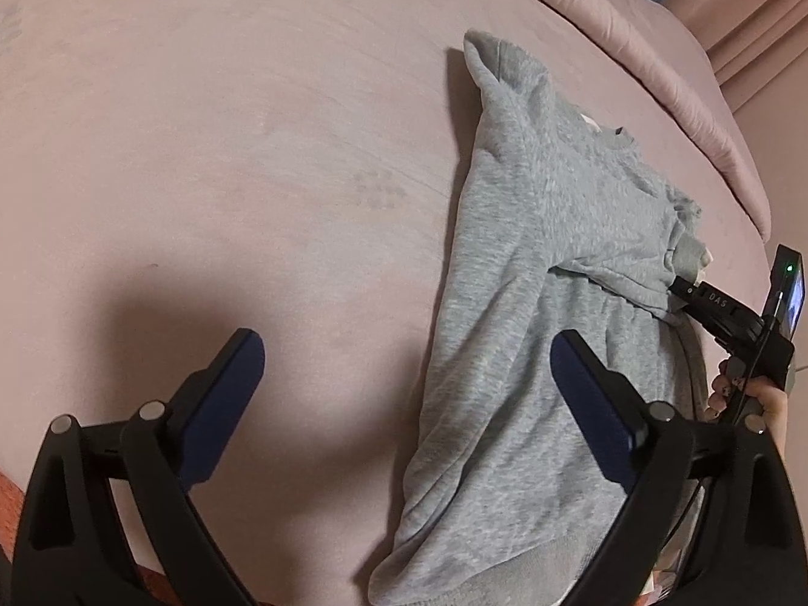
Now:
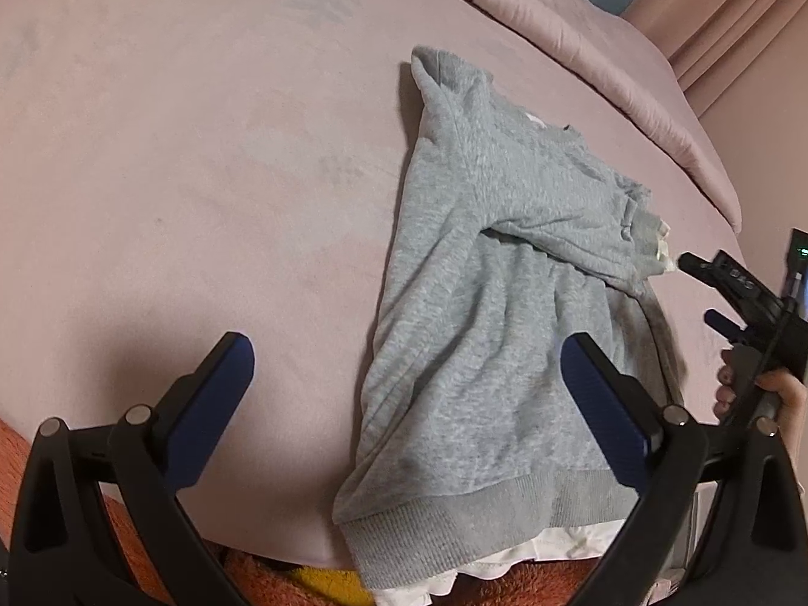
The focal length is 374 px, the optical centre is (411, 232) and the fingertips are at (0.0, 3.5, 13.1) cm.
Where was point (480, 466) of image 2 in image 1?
[519, 532]
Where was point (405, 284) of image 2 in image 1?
[460, 346]
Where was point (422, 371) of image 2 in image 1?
[473, 450]
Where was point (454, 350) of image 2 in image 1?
[508, 422]
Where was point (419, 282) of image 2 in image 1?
[479, 350]
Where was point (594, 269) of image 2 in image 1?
[645, 302]
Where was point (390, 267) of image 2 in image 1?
[441, 320]
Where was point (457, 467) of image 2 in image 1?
[496, 538]
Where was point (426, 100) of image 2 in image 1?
[486, 102]
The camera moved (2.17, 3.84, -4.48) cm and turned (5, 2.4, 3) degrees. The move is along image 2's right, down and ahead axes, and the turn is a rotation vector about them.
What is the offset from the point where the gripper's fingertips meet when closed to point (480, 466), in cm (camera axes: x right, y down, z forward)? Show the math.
Match in image 1: (519, 532)
Lens distortion: too large to triangulate
Estimated depth: about 17.8 cm
Right of the camera: about 3.9 cm
Down from the camera: about 13.2 cm
From the fingertips = (right, down, depth) - fingertips = (3.9, 13.2, 17.8) - (0.0, 3.5, 13.1) = (3.9, 9.7, 4.7) cm
Is that point where the fingertips would close? no
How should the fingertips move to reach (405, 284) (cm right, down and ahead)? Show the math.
Match in image 1: (460, 346)
Lens distortion: small
Without the rotation = (460, 346) rotated by (-5, -2.4, -3) degrees = (452, 380)
Parallax in y = 380 - 284 = 96 px
Pixels from centre = 380 - 232 = 148 px
Depth = (focal length * move down - pixels from centre * move ahead) / parallax = (374 * 3.84 - 148 * (-4.48)) / 96 = (1436.16 - (-663.04)) / 96 = 2099.2 / 96 = 21.9 cm
Right of the camera = (x - centre x) * depth / focal length = (405 - 411) * 21.9 / 374 = -0.4 cm
Down from the camera = (y - centre y) * depth / focal length = (284 - 232) * 21.9 / 374 = 3.0 cm
From the fingertips = (right, down, depth) - fingertips = (-0.4, 3.0, 21.9) - (0.0, 3.5, 13.1) = (-0.4, -0.5, 8.8) cm
Is that point where the fingertips would close? no
